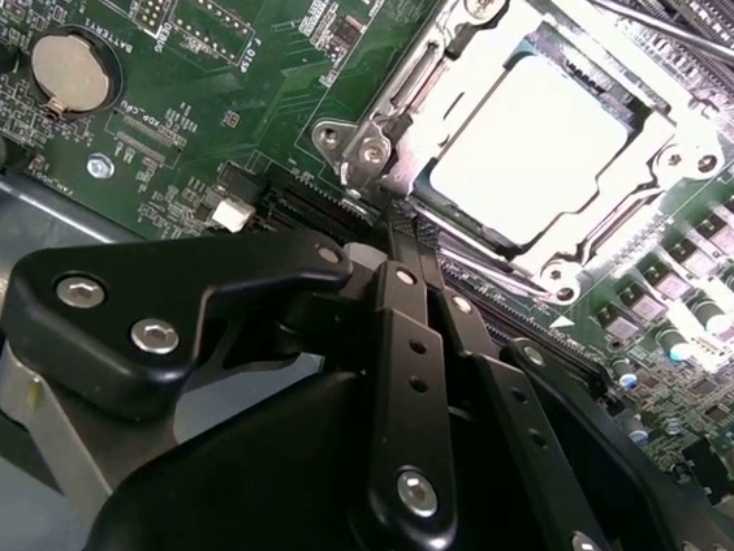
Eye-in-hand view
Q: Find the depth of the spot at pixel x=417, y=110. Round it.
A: 14 centimeters
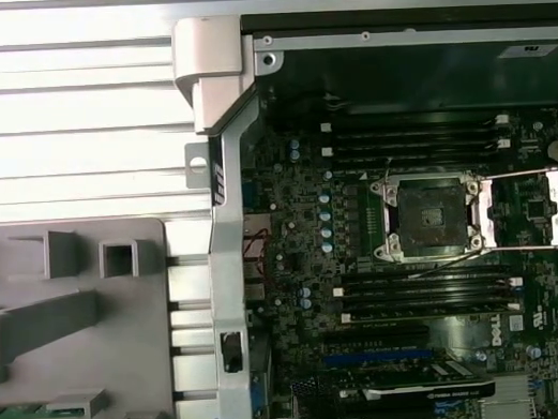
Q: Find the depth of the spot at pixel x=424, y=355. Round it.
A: 34 centimeters
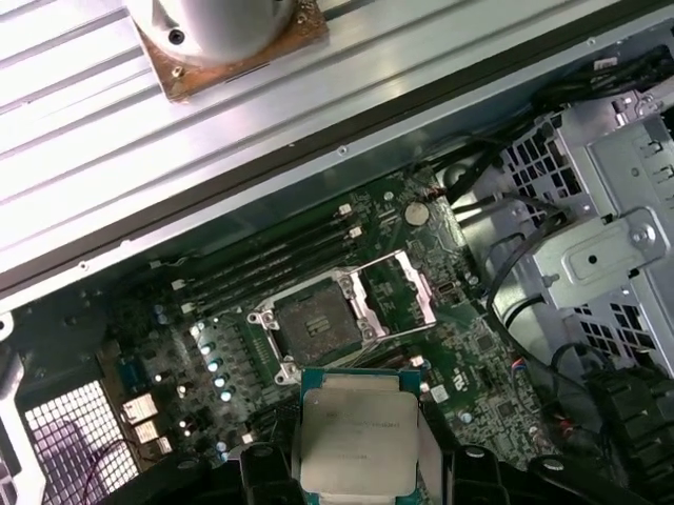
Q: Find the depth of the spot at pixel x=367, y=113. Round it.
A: 20 centimeters
